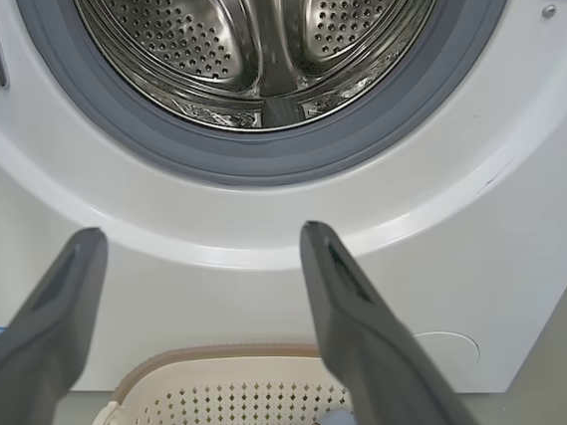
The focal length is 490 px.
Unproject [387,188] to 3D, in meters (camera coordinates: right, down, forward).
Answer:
(0.084, -0.020, 0.418)

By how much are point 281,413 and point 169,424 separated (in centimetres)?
11.0

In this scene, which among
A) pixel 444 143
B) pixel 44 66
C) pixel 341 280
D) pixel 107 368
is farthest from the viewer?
pixel 107 368

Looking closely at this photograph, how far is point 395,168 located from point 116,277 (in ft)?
0.838

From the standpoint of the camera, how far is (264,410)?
1.674ft

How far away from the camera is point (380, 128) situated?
14.97 inches

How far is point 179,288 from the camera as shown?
0.447 meters

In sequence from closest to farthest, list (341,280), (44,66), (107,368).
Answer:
(341,280) → (44,66) → (107,368)

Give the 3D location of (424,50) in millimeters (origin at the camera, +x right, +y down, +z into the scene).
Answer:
(101, -117, 358)

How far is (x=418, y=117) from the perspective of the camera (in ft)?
1.248

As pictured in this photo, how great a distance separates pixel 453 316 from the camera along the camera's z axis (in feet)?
1.653

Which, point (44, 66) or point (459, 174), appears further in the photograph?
point (459, 174)

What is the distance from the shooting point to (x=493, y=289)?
48.3 cm

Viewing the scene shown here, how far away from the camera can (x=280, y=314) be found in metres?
0.481

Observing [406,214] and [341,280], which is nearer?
[341,280]

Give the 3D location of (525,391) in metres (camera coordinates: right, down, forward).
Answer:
(0.273, 0.203, 0.623)

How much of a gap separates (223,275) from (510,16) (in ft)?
0.976

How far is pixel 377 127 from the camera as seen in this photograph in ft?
1.247

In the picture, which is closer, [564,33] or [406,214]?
[564,33]

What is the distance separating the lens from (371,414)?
0.077 m

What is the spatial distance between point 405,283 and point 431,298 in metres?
0.035

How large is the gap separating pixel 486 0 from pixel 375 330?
1.029 feet

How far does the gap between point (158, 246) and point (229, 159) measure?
3.99 inches
